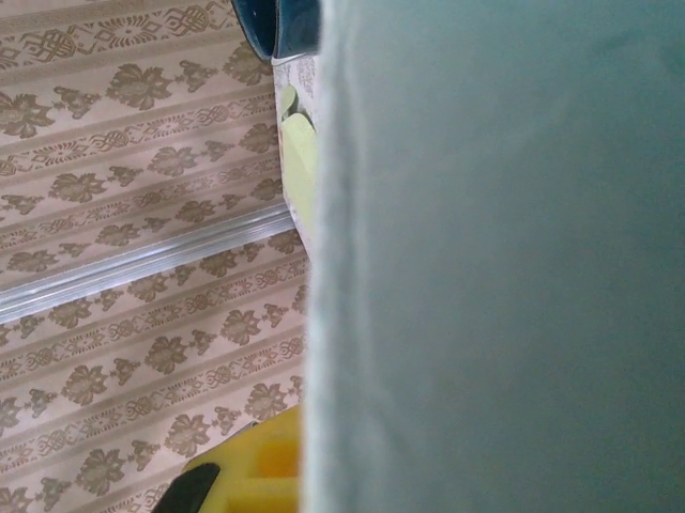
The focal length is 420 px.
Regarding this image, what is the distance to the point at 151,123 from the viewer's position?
0.536 m

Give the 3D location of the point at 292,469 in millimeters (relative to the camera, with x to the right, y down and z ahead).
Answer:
(-9, 37, 73)

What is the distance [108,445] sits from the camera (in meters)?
0.661

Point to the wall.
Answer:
(503,268)

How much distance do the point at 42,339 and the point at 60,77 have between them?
49.1 cm

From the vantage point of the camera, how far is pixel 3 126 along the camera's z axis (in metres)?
0.458

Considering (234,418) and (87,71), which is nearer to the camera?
(87,71)

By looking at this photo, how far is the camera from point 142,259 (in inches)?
30.22

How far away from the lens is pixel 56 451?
65.2 cm

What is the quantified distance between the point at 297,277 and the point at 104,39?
49.1cm

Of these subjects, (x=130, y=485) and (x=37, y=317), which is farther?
(x=37, y=317)

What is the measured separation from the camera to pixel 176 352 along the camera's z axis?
730 mm

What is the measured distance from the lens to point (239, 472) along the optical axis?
6.2 centimetres

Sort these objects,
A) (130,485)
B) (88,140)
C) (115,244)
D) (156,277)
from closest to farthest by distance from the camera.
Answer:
(88,140) → (130,485) → (115,244) → (156,277)

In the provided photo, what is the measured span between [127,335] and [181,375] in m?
0.124

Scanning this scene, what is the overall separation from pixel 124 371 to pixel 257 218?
14.04 inches

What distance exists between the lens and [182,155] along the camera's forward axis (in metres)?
0.608

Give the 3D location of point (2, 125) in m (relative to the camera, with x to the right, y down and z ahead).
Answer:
(-0.380, -0.145, 0.458)
